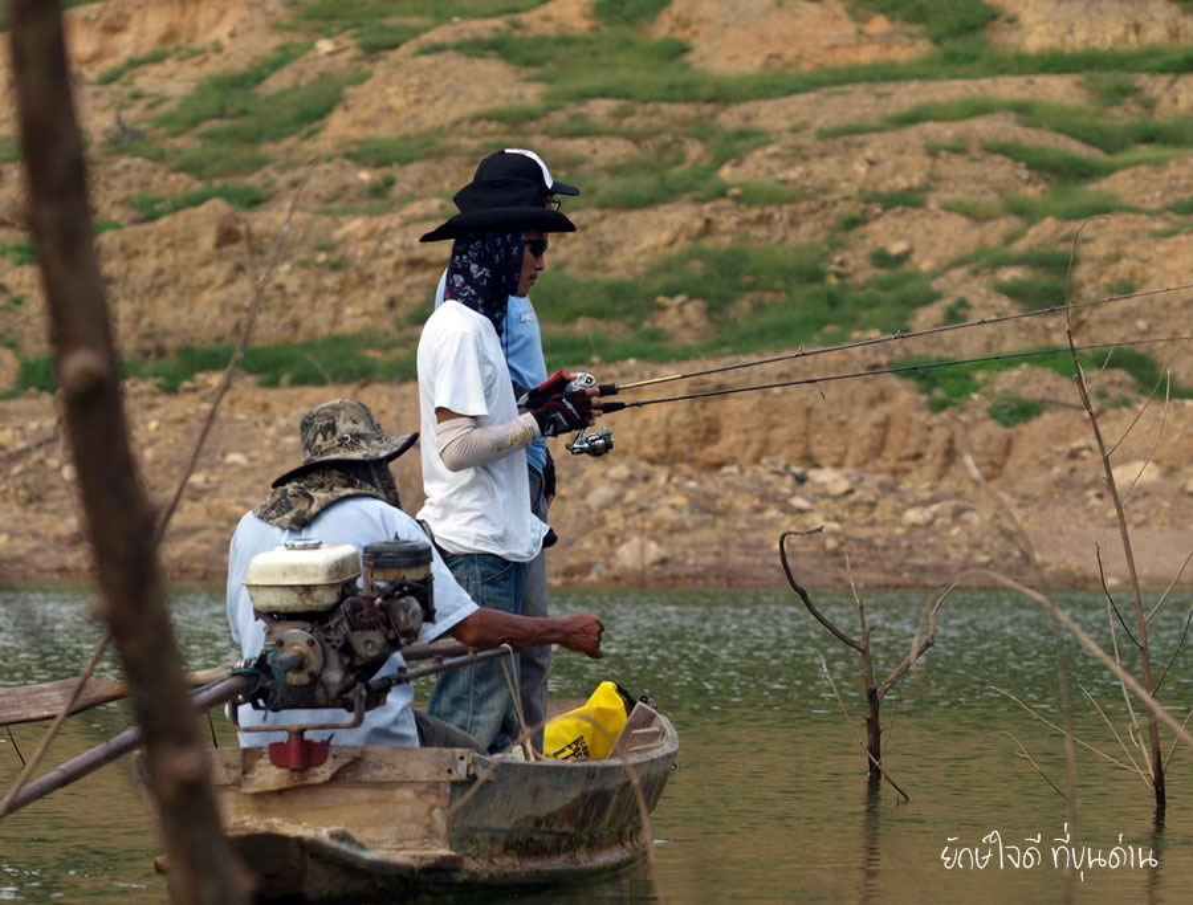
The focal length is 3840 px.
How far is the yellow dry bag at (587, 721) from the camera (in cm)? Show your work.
Endpoints: (546, 757), (628, 697)
True span ≈ 37.1 cm
Span in pixels = √((628 − 546)² + (757 − 697)²) = 102 px
Depth = focal length × true span / span in pixels = 3840 × 37.1 / 102 = 1396.7 cm
